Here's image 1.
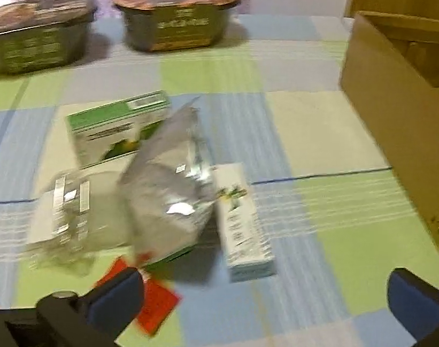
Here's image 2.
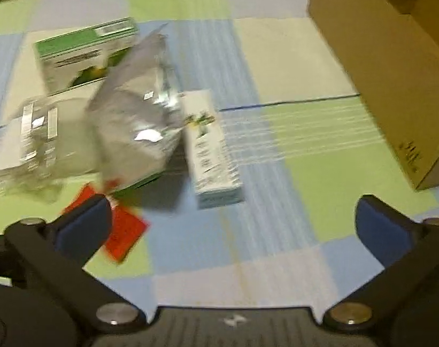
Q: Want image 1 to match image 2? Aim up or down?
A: down
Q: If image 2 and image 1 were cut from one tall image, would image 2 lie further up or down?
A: down
